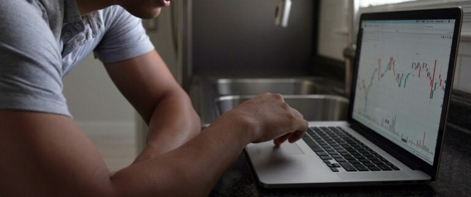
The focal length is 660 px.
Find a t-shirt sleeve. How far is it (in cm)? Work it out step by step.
Position in the image: (122, 37)
Opposite edges: (118, 61), (126, 11)
Apparent size = √((126 − 118)² + (61 − 11)²) = 51 px
Physical size ≈ 9.4 cm
Distance from the camera = focal length × physical size / apparent size = 660 × 9.4 / 51 = 121.6 cm
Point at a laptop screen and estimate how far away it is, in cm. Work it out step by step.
Position in the image: (404, 80)
Opposite edges: (404, 20), (404, 148)
Apparent size = 148 − 20 = 128 px
Physical size ≈ 18.5 cm
Distance from the camera = focal length × physical size / apparent size = 660 × 18.5 / 128 = 95.4 cm
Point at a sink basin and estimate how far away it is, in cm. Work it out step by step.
Position in the image: (300, 104)
Opposite edges: (216, 102), (347, 108)
Apparent size = √((347 − 216)² + (108 − 102)²) = 131 px
Physical size ≈ 29.9 cm
Distance from the camera = focal length × physical size / apparent size = 660 × 29.9 / 131 = 150.6 cm
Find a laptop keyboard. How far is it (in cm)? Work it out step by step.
Position in the image: (344, 151)
Opposite edges: (305, 135), (399, 169)
Apparent size = √((399 − 305)² + (169 − 135)²) = 100 px
Physical size ≈ 14.7 cm
Distance from the camera = focal length × physical size / apparent size = 660 × 14.7 / 100 = 97.0 cm
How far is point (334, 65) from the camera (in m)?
1.82
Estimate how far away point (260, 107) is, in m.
0.94
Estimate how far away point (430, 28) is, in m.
0.90
